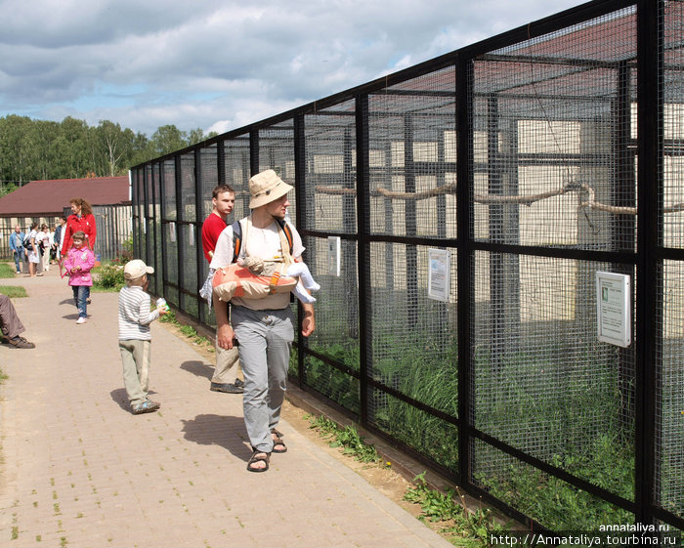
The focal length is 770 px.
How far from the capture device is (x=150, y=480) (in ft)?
16.5

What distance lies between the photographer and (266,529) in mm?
4145

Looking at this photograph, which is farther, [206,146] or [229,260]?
[206,146]

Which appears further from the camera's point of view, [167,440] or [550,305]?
[167,440]

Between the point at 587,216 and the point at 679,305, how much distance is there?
2.31 ft

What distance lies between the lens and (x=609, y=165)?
141 inches

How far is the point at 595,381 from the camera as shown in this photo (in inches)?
169

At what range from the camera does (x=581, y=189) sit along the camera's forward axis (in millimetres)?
3688

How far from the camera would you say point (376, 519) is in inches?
169

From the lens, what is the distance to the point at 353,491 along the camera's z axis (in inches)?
187

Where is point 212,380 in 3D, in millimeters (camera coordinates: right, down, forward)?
(-1269, 1044, 7551)

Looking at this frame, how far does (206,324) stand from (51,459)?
5.39 m

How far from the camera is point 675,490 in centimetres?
314

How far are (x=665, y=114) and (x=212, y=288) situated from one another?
120 inches

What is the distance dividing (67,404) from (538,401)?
476 cm

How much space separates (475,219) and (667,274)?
141 centimetres

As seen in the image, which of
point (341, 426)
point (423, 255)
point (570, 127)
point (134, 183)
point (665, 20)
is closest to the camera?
point (665, 20)

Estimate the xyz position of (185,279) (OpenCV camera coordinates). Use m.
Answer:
(-2.53, 0.09, 12.41)

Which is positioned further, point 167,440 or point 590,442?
point 167,440

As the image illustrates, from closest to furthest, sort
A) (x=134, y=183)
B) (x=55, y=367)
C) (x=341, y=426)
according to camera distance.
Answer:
1. (x=341, y=426)
2. (x=55, y=367)
3. (x=134, y=183)

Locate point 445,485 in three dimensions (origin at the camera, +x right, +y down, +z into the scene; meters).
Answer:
(0.61, 1.26, 4.56)

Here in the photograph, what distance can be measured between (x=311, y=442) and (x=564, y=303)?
266 centimetres

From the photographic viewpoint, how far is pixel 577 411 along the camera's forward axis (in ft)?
13.4
